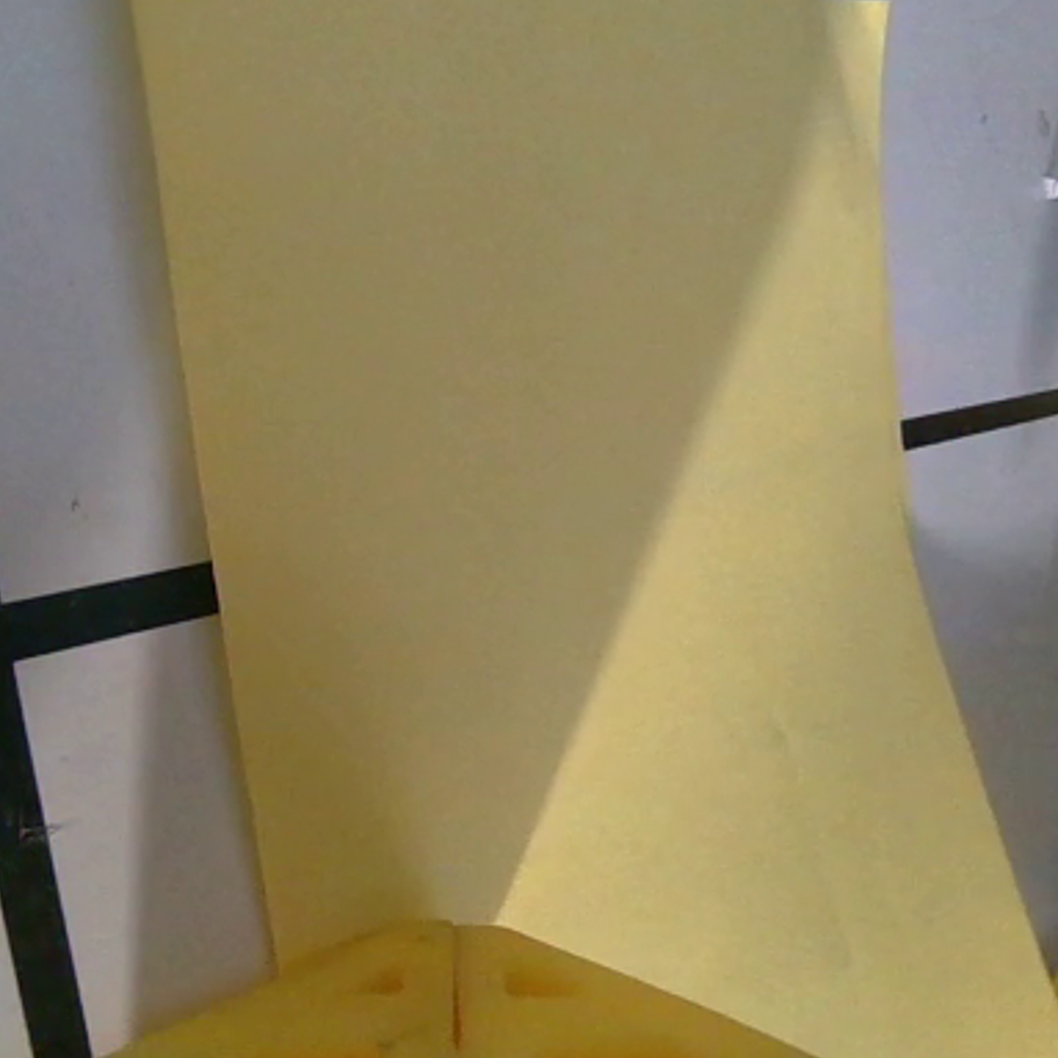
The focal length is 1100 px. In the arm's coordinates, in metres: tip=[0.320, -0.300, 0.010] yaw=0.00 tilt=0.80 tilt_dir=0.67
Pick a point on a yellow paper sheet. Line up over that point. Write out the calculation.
Yellow paper sheet: at (520, 191)
Spot straight below the gripper: (429, 975)
Offset right in the picture ≈ 0.009 m
Offset up in the picture ≈ 0.069 m
Picture right, in the arm's axes = (cos(yaw), sin(yaw)) = (cos(0.00), sin(0.00)) = (1.000, 0.000)
Picture up, in the arm's axes = (-sin(yaw), cos(yaw)) = (0.000, 1.000)
Move = offset right · picture right + offset up · picture up = 0.009 · (1.000, 0.000) + 0.069 · (0.000, 1.000) = (0.009, 0.069) m
Target = tip + move = (0.320, -0.300) + (0.009, 0.069) = (0.329, -0.231) m
Length of the move = √(0.009² + 0.069²) = 0.070 m
Lined up before moving (within 0.02 m)? 0.070 ≥ 0.02, so no
